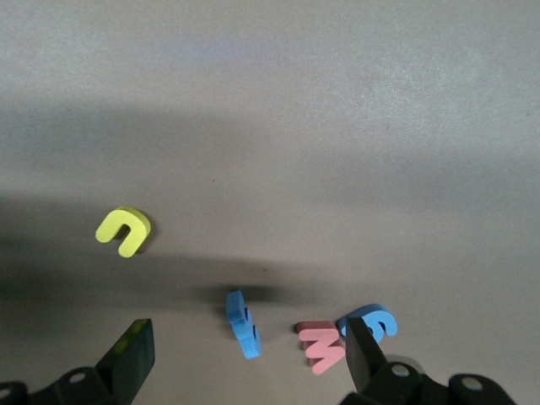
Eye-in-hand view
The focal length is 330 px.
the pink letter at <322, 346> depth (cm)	20.5
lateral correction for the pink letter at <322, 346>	right
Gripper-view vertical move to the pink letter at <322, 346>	down
